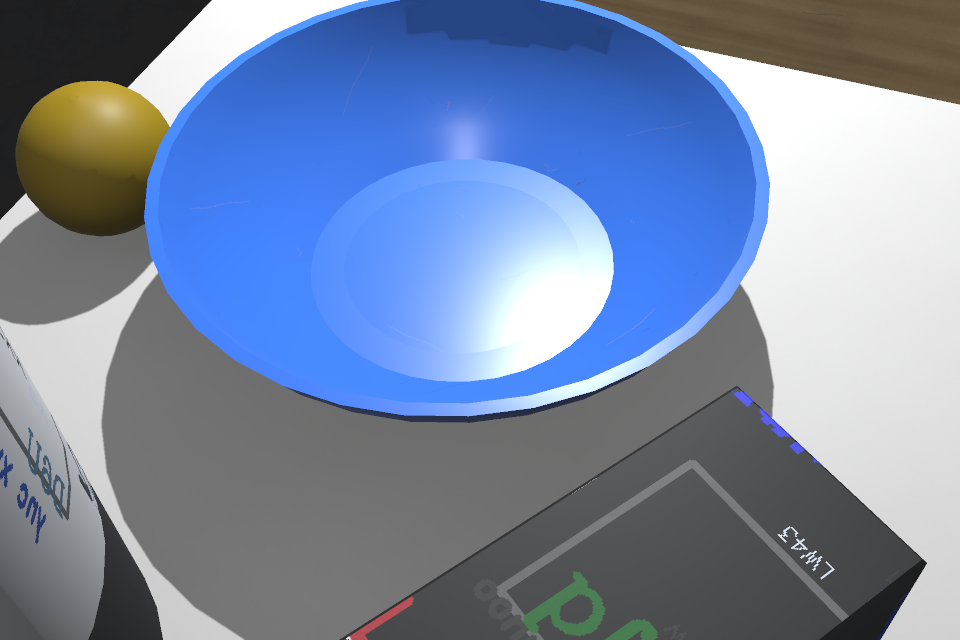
Give the depth of the bowl at x=457, y=205 relative to the camera.
29 cm
Tell me the distance from the viewpoint to the ball at x=90, y=156.
26 cm
Which is farther out, the spot at x=717, y=378 or the spot at x=630, y=545?
The spot at x=717, y=378
How much distance separates the camera from the spot at x=140, y=265?
28 cm
